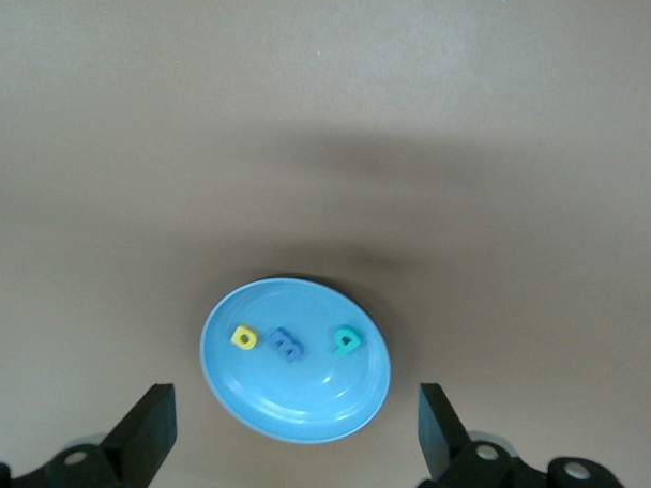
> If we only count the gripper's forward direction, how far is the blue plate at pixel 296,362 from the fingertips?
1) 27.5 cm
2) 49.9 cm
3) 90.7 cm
1) 27.5 cm
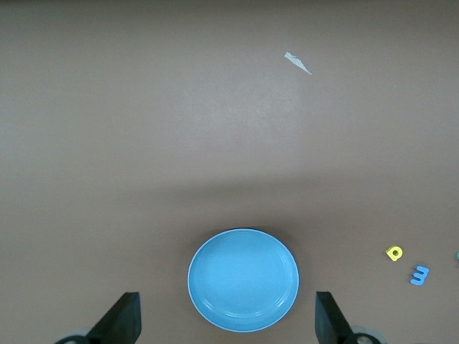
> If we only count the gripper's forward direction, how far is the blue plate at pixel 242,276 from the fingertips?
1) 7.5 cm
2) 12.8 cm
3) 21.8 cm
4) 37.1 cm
4) 37.1 cm
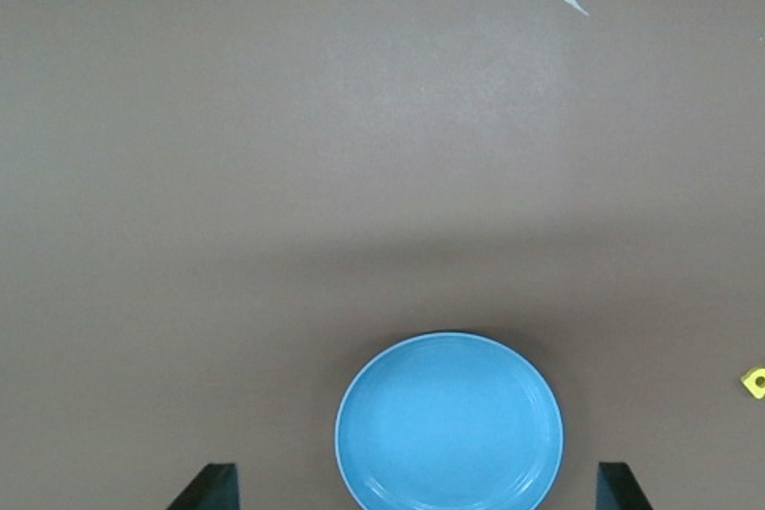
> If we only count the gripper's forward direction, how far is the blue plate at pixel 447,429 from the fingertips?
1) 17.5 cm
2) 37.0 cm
2) 37.0 cm
